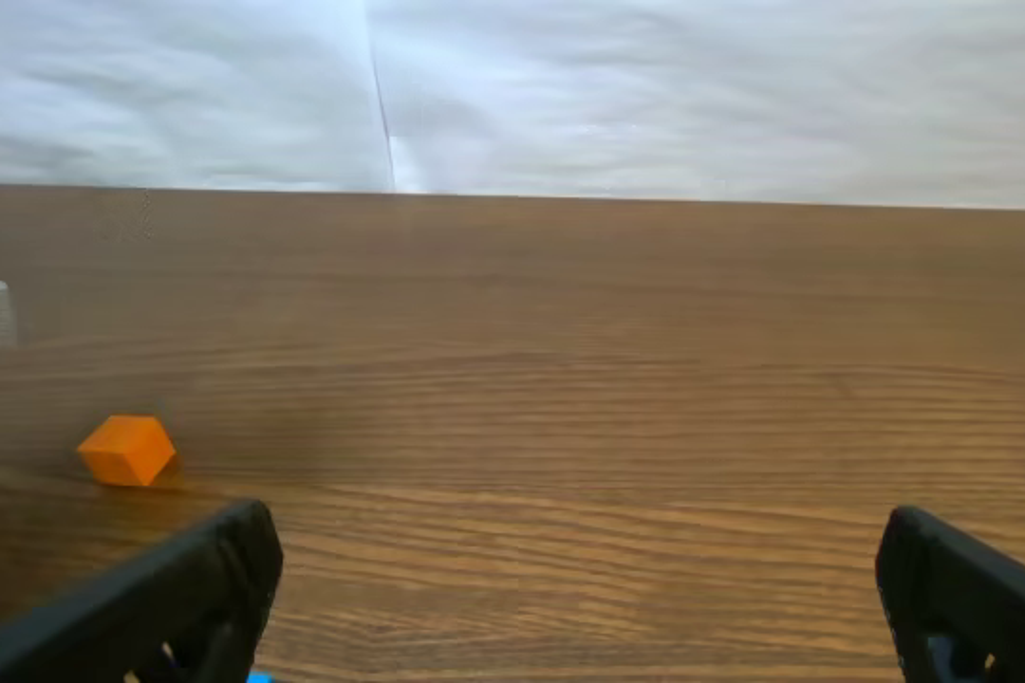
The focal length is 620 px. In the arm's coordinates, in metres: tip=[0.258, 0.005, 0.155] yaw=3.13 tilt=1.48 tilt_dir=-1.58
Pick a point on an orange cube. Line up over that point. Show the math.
Orange cube: at (128, 450)
Going straight down, the gripper lands: below the picture
Gap right in the picture ≈ -0.234 m
Gap up in the picture ≈ 0.162 m
Picture right, in the arm's axes = (cos(yaw), sin(yaw)) = (cos(3.13), sin(3.13)) = (-1.000, 0.012)
Picture up, in the arm's axes = (-sin(yaw), cos(yaw)) = (-0.012, -1.000)
Move = gap right · picture right + gap up · picture up = -0.234 · (-1.000, 0.012) + 0.162 · (-0.012, -1.000) = (0.232, -0.165) m
Target = tip + move = (0.258, 0.005) + (0.232, -0.165) = (0.490, -0.160) m
Distance to move = √(0.232² + (-0.165)²) = 0.285 m
Lined up before the move (within 0.02 m)? 0.285 ≥ 0.02, so no
